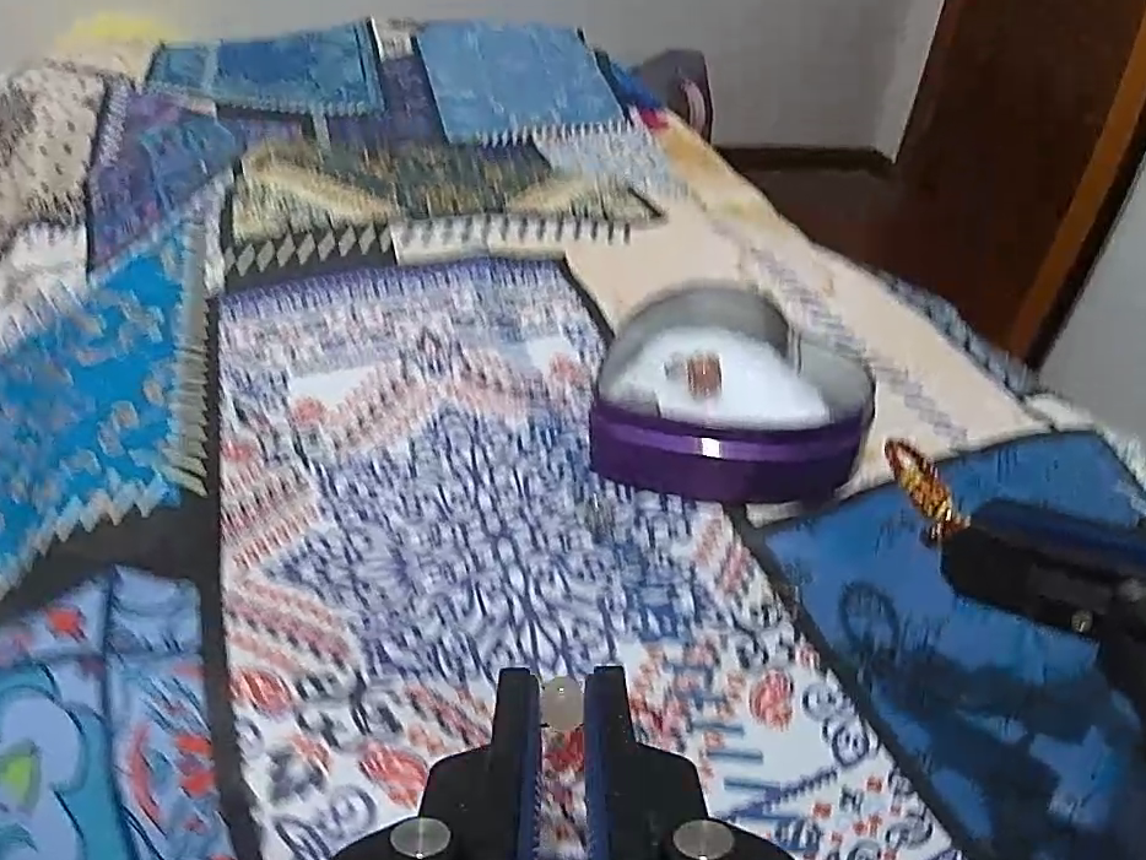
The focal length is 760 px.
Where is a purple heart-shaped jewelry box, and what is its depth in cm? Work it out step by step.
Position in the image: (718, 461)
Endpoints: (600, 371), (870, 422)
Apparent size = sqrt((870 - 600)**2 + (422 - 371)**2) = 275 px
True size ~ 9.4 cm
Depth = focal length * true size / apparent size = 760 * 9.4 / 275 = 26.0 cm
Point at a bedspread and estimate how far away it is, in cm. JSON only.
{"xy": [212, 472], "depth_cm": 22.9}
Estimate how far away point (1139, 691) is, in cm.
10.0
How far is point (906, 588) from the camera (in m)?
0.225
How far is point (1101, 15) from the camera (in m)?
1.167
